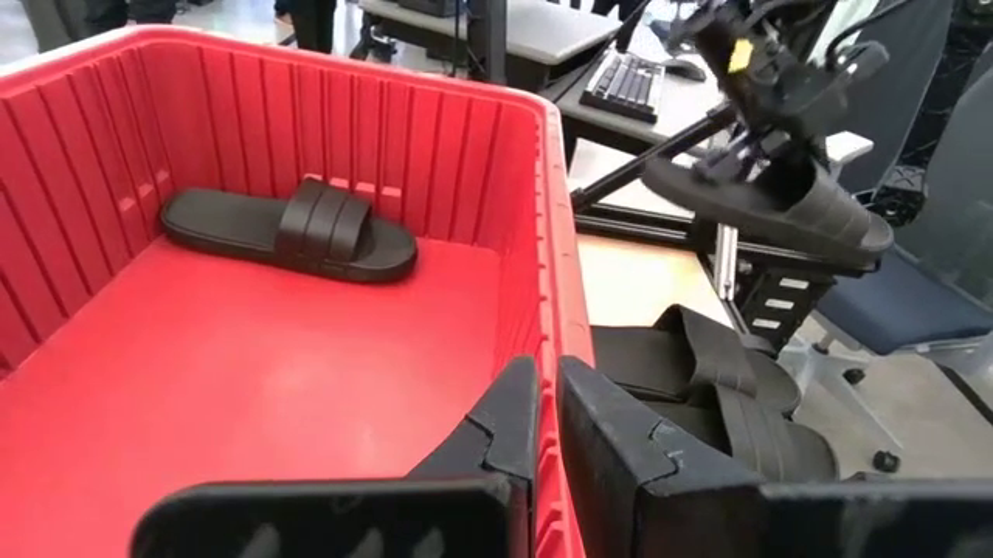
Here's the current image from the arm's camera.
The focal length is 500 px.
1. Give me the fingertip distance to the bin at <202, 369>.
roughly 42.4 centimeters
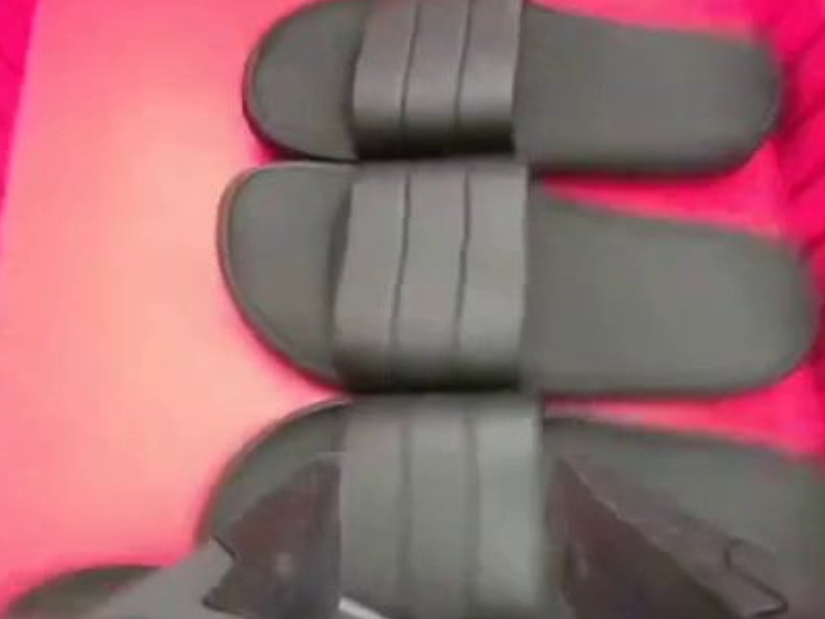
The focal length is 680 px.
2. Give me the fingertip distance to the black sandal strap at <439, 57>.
roughly 23.4 centimeters
